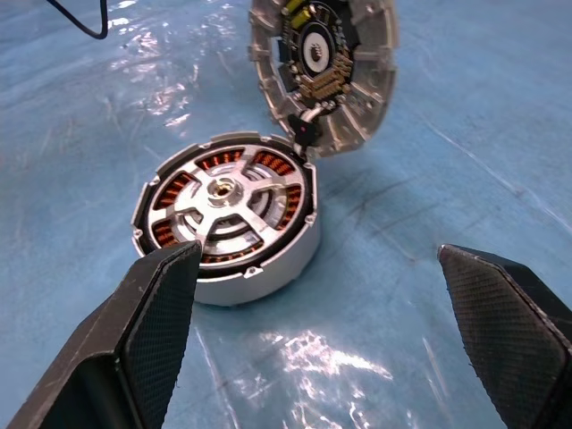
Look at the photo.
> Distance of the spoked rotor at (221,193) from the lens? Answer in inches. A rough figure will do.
7 inches
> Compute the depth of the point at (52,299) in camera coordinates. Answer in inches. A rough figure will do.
7 inches
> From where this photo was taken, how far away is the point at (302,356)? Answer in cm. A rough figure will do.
15 centimeters
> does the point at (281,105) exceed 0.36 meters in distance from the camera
nope
